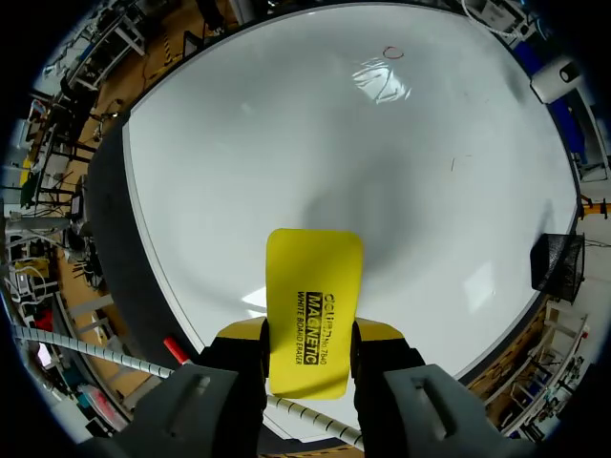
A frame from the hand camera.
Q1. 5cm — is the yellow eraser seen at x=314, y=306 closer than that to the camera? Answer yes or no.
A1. no

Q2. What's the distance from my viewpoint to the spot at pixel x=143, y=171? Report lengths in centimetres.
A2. 17.9

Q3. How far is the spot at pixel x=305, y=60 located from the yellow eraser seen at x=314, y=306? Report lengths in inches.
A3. 9.6

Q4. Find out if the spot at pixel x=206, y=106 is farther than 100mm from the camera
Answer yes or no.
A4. yes

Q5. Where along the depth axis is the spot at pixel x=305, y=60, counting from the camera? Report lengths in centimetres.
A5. 16.7

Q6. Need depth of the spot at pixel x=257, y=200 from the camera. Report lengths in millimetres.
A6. 173

